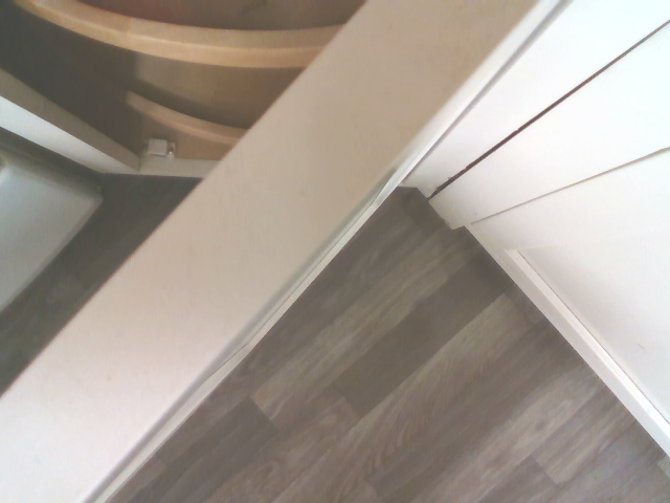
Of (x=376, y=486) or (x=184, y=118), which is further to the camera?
(x=376, y=486)

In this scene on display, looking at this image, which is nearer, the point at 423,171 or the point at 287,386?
the point at 423,171

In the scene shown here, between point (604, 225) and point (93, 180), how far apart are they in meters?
0.652

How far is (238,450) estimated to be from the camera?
2.952 ft

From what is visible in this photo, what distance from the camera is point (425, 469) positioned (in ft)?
2.971

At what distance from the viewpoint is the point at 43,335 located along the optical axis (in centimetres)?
89.7

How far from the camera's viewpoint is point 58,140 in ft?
2.047

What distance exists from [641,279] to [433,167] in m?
0.261

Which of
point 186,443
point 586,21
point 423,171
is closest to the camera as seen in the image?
point 586,21

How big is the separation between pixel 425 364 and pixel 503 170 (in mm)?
399

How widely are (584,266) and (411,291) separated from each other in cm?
32.6

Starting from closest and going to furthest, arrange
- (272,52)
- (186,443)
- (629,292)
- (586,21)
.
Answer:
1. (586,21)
2. (272,52)
3. (629,292)
4. (186,443)

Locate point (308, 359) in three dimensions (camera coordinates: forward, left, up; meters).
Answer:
(0.904, 0.040, -0.162)

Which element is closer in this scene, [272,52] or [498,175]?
[272,52]

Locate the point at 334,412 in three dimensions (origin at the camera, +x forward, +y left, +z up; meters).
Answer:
(0.904, 0.003, -0.236)

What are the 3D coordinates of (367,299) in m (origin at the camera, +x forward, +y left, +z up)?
(0.907, -0.045, -0.076)

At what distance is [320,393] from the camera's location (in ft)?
2.965

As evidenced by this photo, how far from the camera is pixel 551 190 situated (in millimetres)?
534

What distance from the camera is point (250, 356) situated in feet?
2.961

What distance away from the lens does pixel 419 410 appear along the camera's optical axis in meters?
0.906

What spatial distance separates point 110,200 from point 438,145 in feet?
1.658

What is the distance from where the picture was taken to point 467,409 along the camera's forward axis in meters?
0.908

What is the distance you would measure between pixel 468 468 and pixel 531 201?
1.569 ft
